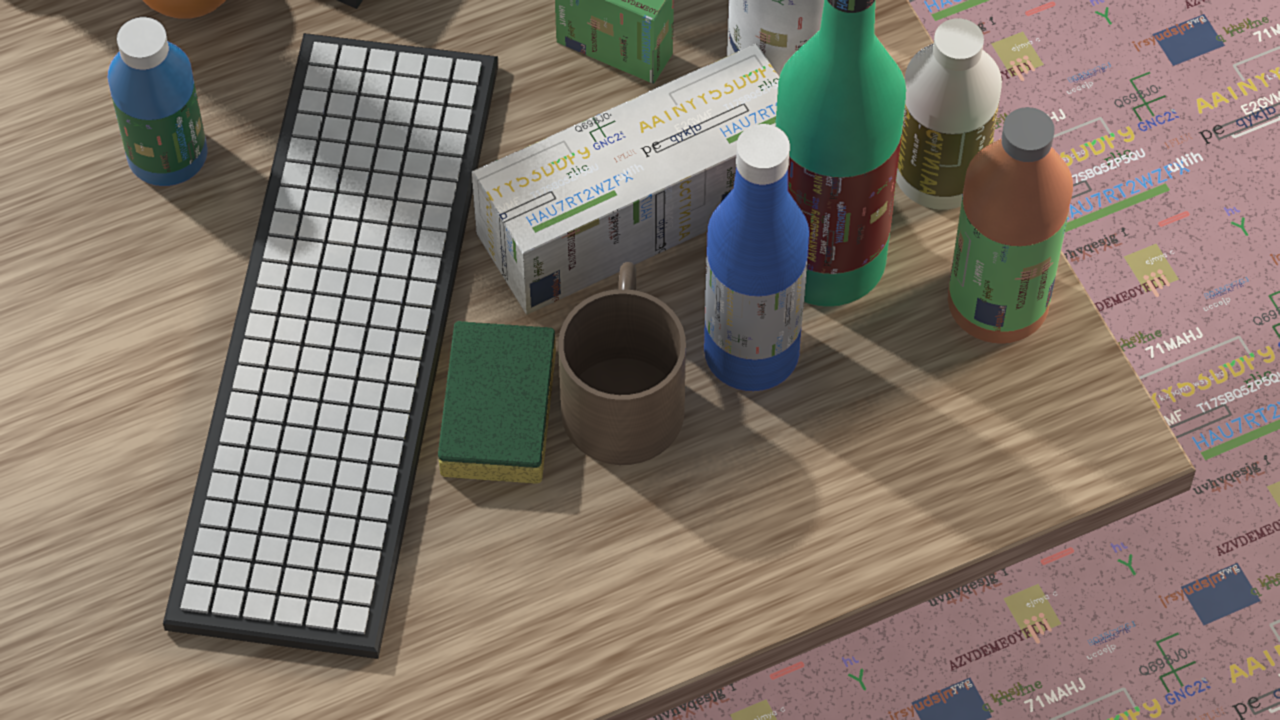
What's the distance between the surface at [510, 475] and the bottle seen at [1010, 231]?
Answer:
0.34 meters
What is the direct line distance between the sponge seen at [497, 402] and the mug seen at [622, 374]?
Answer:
0.09 meters
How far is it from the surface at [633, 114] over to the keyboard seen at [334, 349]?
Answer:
0.24 meters
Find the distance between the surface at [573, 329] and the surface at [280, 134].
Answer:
0.27 meters
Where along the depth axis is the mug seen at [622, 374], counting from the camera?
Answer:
2.10 meters
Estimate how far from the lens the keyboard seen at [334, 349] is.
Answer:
2.10 meters
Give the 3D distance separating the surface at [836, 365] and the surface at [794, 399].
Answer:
0.04 meters
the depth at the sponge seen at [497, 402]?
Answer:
2.07 meters
